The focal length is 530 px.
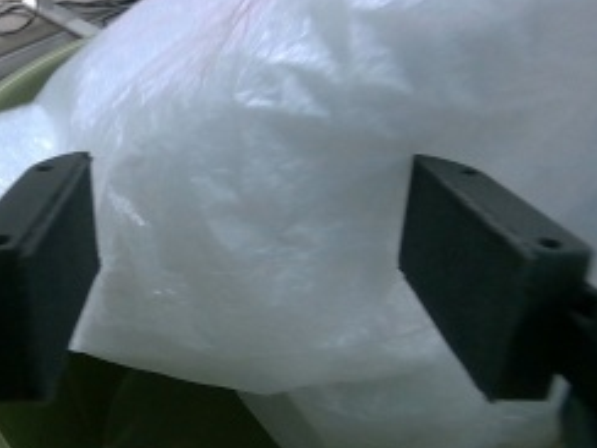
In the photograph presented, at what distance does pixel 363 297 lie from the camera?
120 millimetres

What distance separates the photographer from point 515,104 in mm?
120

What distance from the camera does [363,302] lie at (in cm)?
12.0

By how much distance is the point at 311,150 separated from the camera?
0.118 metres

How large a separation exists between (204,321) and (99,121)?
6.1 cm

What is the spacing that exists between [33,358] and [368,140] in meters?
0.072

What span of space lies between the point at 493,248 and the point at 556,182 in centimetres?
4.9

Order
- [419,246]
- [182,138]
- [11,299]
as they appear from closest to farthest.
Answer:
[11,299], [419,246], [182,138]

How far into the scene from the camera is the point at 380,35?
0.112 m

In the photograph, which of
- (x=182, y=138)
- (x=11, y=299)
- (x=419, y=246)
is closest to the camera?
(x=11, y=299)

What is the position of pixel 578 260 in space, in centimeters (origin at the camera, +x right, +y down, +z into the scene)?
(3.6, 0.5, 7.6)

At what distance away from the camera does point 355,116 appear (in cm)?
11.2

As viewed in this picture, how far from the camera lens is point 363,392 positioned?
137 millimetres

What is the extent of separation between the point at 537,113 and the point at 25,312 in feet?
0.359

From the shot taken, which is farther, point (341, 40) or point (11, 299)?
point (341, 40)

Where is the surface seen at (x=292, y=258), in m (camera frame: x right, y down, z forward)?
(-0.002, 0.008, 0.126)

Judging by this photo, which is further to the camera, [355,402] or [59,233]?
[355,402]

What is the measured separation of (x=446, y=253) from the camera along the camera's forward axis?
0.093 m

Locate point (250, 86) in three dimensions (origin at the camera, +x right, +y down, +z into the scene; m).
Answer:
(-0.011, -0.031, 0.118)

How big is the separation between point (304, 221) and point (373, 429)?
0.188 ft

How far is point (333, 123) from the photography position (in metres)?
0.115

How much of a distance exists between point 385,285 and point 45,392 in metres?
0.072
